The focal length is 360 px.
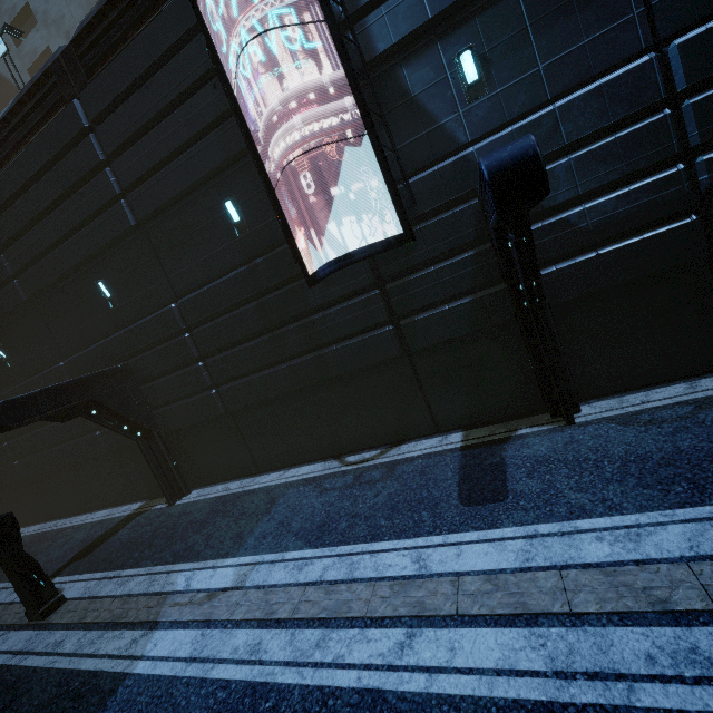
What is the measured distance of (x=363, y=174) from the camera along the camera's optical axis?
8102 millimetres

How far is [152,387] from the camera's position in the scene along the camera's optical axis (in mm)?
11695

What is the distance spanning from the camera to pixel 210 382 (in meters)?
10.9

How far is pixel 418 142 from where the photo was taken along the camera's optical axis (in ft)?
24.9

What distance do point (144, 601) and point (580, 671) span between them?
25.2ft

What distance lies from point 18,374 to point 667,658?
19603mm

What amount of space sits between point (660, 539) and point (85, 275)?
15.2m

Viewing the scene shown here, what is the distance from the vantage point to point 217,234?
31.7 ft

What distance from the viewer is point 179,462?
12.6m

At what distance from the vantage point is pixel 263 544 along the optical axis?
24.6 feet

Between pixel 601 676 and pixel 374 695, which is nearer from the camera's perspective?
pixel 601 676

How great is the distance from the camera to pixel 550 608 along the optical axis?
12.9ft

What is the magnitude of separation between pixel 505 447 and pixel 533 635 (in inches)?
157

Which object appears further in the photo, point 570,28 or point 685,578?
point 570,28

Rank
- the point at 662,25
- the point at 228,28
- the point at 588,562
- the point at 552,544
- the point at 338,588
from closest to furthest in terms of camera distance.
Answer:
1. the point at 588,562
2. the point at 552,544
3. the point at 338,588
4. the point at 662,25
5. the point at 228,28

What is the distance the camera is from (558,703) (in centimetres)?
316

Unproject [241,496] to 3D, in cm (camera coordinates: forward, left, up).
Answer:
(1038, 336, -407)

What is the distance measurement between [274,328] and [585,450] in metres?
7.68

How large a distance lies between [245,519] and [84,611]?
362cm

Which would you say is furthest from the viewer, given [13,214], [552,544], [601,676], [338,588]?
[13,214]

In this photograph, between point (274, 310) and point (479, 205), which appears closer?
point (479, 205)

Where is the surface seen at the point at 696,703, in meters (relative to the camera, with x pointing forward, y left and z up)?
(2.83, -2.70, -2.76)

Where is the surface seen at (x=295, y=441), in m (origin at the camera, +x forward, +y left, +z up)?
(10.73, 1.83, -2.56)
